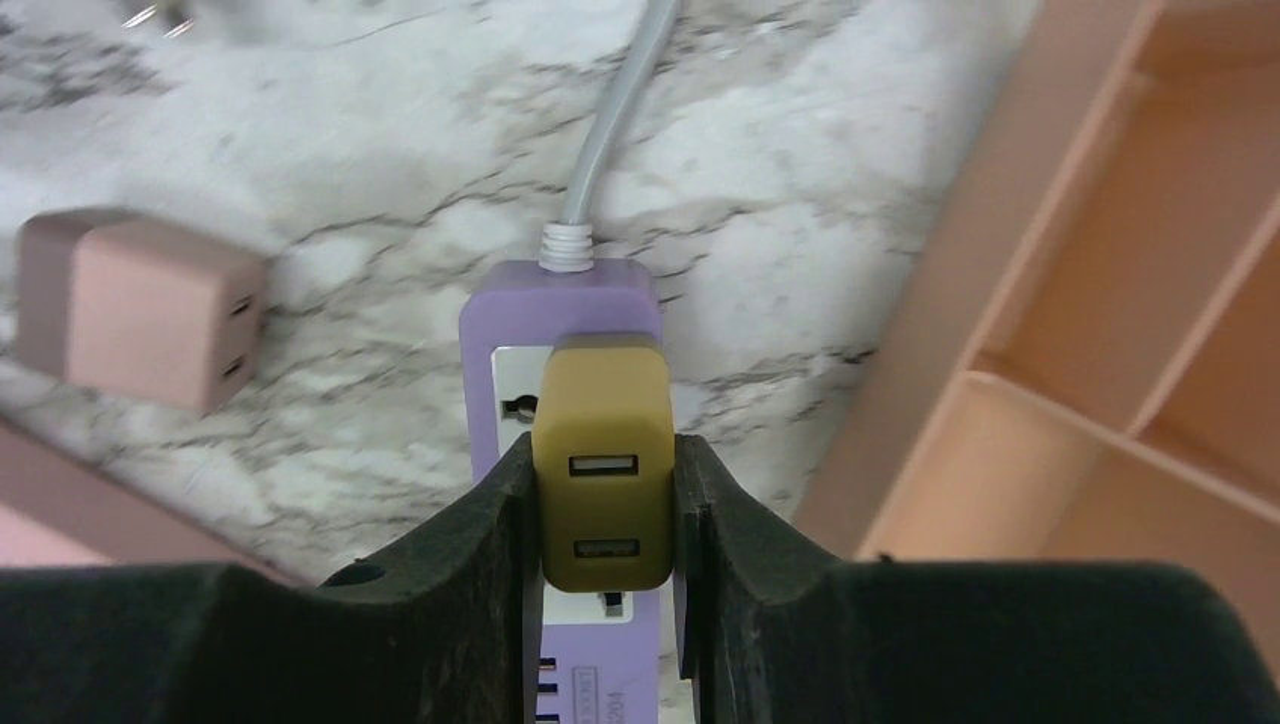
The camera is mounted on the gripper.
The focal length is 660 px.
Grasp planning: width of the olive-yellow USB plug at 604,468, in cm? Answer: 2.6 cm
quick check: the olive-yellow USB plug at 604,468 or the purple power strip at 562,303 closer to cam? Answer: the olive-yellow USB plug
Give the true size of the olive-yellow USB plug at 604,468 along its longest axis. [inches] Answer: 2.1 in
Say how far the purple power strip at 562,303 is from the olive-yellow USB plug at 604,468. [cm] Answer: 4.6 cm
